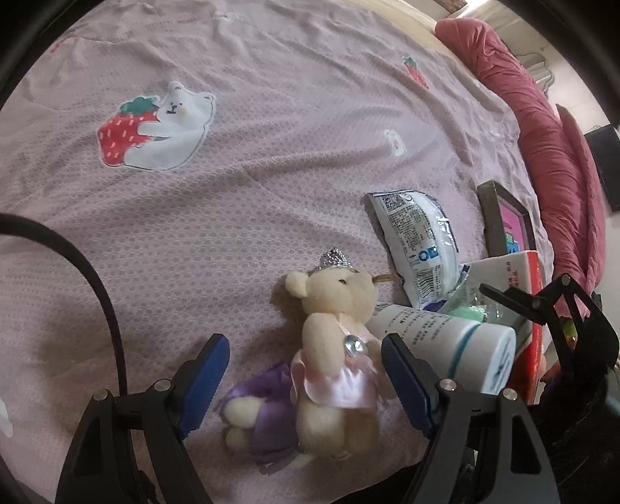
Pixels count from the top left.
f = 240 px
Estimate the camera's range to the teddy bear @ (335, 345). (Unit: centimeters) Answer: 9.4 centimeters.
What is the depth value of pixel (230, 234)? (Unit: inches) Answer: The depth is 5.1 inches.
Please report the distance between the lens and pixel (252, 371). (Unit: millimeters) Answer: 127 millimeters or so.
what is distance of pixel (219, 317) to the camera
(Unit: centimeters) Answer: 12.4 centimeters from the camera.
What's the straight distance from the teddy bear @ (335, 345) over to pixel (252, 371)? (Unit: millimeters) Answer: That's roughly 62 millimeters.
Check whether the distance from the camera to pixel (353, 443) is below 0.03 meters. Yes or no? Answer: no
